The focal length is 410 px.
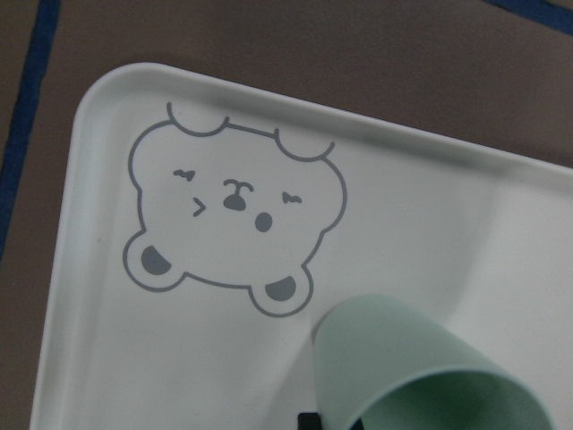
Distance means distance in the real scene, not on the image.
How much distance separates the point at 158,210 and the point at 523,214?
0.571 ft

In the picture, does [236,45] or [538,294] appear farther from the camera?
[538,294]

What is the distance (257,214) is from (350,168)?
49mm

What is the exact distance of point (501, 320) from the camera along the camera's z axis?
0.687ft

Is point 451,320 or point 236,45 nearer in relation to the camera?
point 236,45

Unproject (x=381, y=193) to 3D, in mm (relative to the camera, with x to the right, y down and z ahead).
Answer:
(45, -9, 196)

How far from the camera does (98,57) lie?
18.4 cm

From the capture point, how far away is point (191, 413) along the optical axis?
8.36 inches

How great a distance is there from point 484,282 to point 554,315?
42 mm

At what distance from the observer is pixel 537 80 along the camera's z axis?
0.191 meters

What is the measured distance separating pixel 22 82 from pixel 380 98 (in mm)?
162

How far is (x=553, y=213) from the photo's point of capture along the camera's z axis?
200 millimetres

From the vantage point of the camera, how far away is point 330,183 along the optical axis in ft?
0.640

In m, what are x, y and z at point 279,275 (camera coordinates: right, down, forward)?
(-0.004, 0.030, 0.202)

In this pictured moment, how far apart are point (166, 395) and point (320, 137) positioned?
0.492ft

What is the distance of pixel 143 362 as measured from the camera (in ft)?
0.677

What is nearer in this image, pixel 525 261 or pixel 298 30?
pixel 298 30

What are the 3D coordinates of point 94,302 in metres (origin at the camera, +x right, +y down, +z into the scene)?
(-0.093, 0.043, 0.198)

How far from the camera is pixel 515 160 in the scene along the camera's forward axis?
0.627 ft

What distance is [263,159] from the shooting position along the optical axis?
192 mm

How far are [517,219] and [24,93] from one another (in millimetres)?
237
